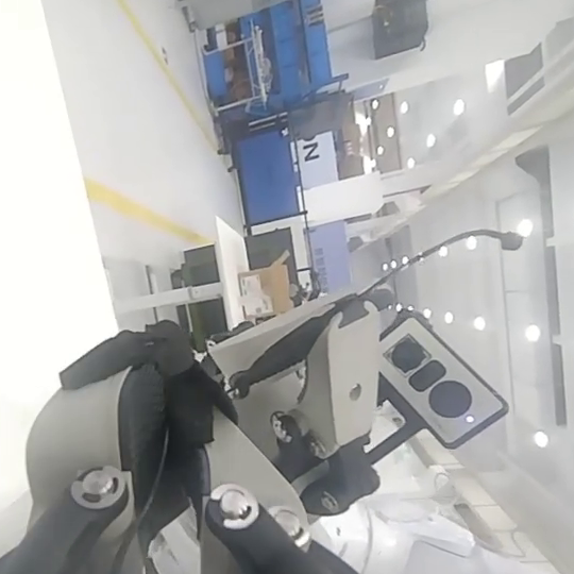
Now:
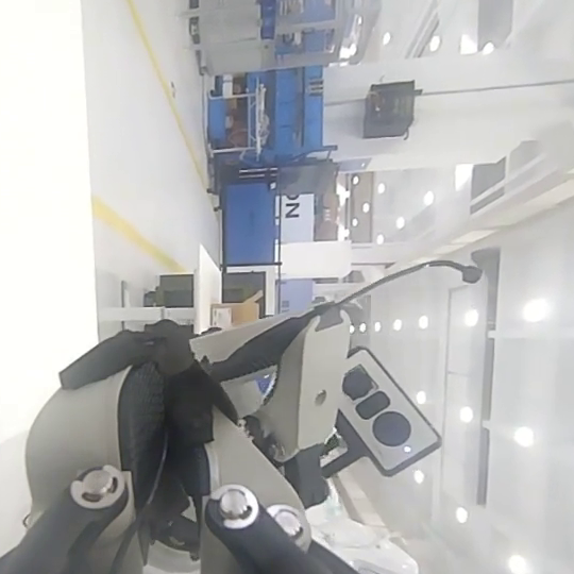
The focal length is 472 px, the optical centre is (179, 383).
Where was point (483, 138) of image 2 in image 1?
[511, 29]
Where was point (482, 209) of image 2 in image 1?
[521, 107]
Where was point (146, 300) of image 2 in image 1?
[173, 280]
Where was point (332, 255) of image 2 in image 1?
[360, 191]
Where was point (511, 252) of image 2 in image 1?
[562, 148]
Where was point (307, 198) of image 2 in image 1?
[325, 136]
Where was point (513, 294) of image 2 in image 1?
[570, 195]
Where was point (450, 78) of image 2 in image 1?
out of view
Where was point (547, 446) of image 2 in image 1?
out of view
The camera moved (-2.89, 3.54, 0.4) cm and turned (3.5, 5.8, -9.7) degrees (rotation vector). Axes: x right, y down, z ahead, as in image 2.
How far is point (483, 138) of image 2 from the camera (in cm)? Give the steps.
Same point in image 1: (511, 29)
Lens distortion: small
Without the rotation = (511, 29) rotated by (-3.5, -5.8, 9.7) degrees = (479, 143)
Disparity in y = 143 − 138 = 5 px, too small to triangulate
Depth by eye ≈ 498.2 cm
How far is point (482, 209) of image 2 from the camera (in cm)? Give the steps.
Same point in image 1: (521, 107)
Lens distortion: small
Without the rotation = (521, 107) rotated by (-3.5, -5.8, 9.7) degrees = (479, 212)
Disparity in x = 479 − 482 = -3 px, too small to triangulate
Depth by eye ≈ 527.0 cm
